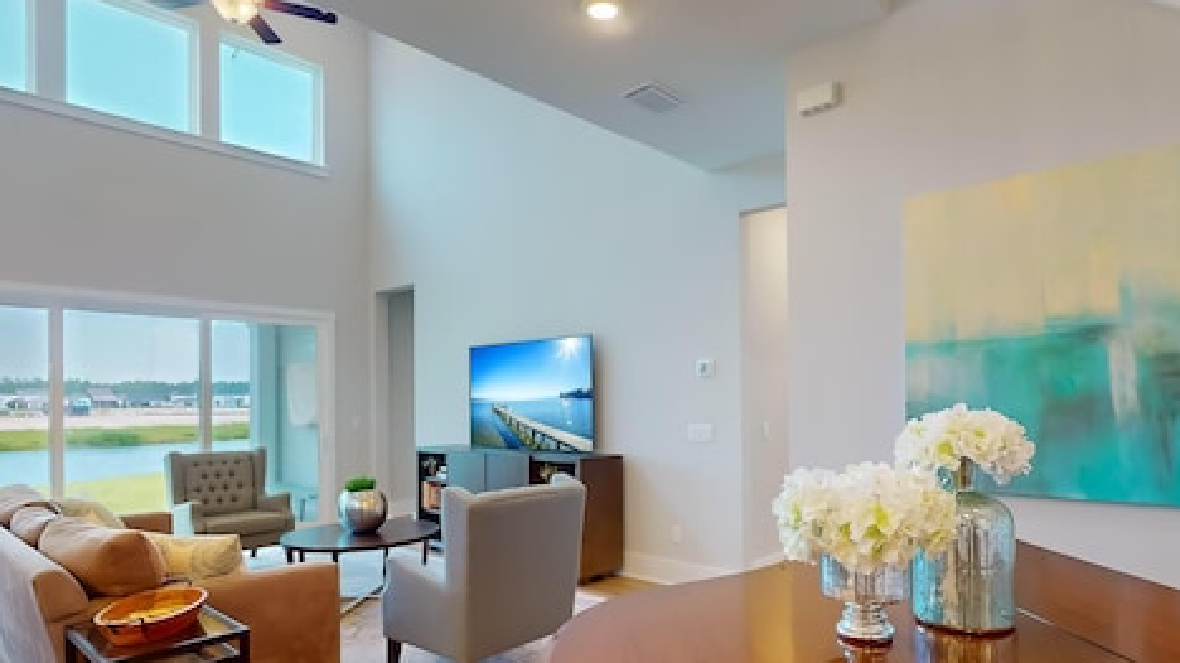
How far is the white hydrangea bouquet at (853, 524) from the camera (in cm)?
112.2
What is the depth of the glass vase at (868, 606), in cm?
119.9
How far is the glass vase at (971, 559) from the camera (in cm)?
125.7
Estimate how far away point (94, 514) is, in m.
3.40
